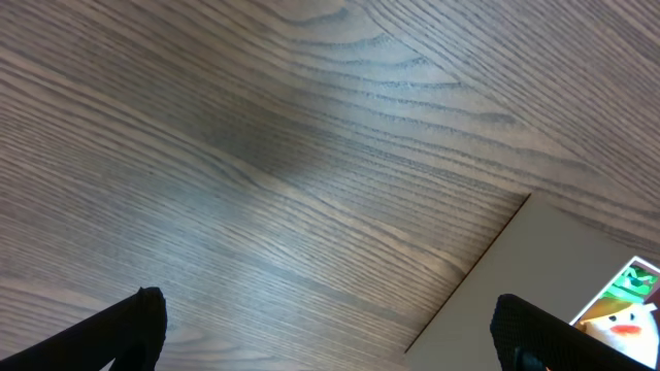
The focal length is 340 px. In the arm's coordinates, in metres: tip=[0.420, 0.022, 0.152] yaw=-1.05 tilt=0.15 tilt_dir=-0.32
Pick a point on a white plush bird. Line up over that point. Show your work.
White plush bird: pixel (624, 329)
Where the gripper would land: (305, 157)
Offset right in the picture ≈ 0.259 m
Offset up in the picture ≈ -0.141 m
Picture right, in the arm's axes = (cos(yaw), sin(yaw)) = (cos(-1.05), sin(-1.05)) = (0.498, -0.867)
Picture up, in the arm's axes = (-sin(yaw), cos(yaw)) = (0.867, 0.498)
Move = offset right × picture right + offset up × picture up = 0.259 × (0.498, -0.867) + (-0.141) × (0.867, 0.498) = (0.007, -0.295) m
Target = tip + move = (0.420, 0.022) + (0.007, -0.295) = (0.427, -0.273) m
Length of the move = √(0.007² + (-0.295)²) = 0.295 m
Lined up before moving (within 0.02 m)? 0.295 ≥ 0.02, so no
